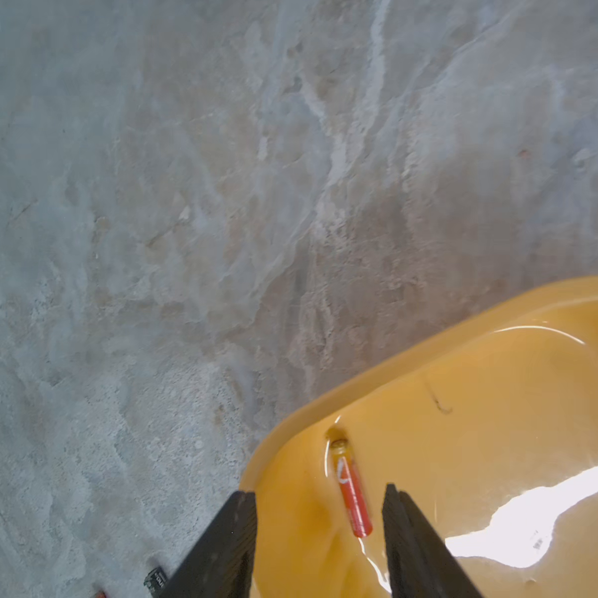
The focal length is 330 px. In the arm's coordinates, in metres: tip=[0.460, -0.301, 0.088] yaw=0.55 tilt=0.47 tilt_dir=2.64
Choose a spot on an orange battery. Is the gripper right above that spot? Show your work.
Orange battery: at (342, 455)
Spot straight below the gripper: (357, 414)
Error right in the picture ≈ -0.007 m
Error up in the picture ≈ -0.018 m
Picture right, in the arm's axes = (cos(yaw), sin(yaw)) = (cos(0.55), sin(0.55)) = (0.853, 0.523)
Picture up, in the arm's axes = (-sin(yaw), cos(yaw)) = (-0.523, 0.853)
Move = error right * picture right + error up * picture up = -0.007 * (0.853, 0.523) + (-0.018) * (-0.523, 0.853) = (0.003, -0.019) m
Goal = tip + move = (0.460, -0.301) + (0.003, -0.019) = (0.463, -0.320) m
Length of the move = sqrt(0.003^2 + (-0.019)^2) = 0.019 m
Lined up (within 0.02 m)? 0.019 < 0.02, so yes
